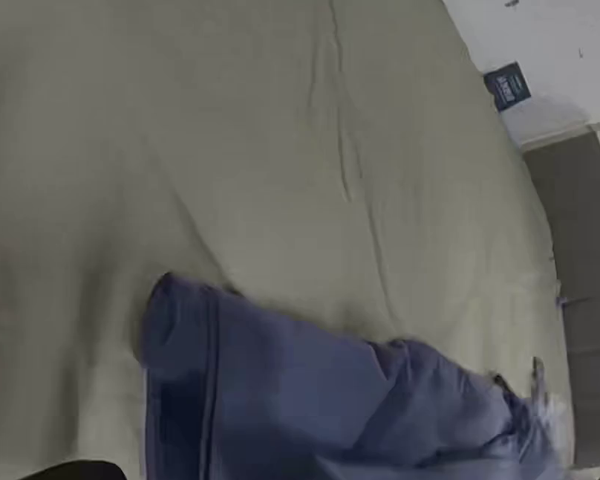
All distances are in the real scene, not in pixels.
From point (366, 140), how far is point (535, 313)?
71.4 cm

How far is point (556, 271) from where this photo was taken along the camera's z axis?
1115 millimetres

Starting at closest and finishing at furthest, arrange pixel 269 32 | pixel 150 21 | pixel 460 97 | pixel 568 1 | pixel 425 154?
pixel 150 21 → pixel 269 32 → pixel 425 154 → pixel 460 97 → pixel 568 1

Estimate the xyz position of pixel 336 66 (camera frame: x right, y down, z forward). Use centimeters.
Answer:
(2.4, -12.9, 29.8)

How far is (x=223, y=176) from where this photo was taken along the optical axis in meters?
0.183

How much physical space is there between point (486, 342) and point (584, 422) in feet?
2.485

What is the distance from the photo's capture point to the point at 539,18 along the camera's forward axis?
1001mm

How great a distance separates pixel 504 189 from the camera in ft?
2.719

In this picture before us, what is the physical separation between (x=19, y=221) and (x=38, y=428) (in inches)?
2.30

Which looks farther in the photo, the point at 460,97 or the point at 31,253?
the point at 460,97

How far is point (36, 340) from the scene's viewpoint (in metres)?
0.104

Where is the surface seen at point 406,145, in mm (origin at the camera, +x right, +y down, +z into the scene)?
(98, -90, 381)

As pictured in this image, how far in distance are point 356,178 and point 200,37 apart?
13.9 centimetres

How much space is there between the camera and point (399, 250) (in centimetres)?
31.1

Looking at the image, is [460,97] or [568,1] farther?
[568,1]

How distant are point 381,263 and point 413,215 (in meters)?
0.088

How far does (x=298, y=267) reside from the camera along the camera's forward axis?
0.210 meters

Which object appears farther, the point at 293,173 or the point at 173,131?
the point at 293,173

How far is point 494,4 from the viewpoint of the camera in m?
1.002

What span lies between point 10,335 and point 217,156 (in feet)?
0.368

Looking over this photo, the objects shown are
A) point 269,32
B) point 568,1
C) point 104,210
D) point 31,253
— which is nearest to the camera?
point 31,253

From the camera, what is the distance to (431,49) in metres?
0.602

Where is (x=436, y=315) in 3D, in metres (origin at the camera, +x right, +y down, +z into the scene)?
(0.116, 0.064, 0.344)
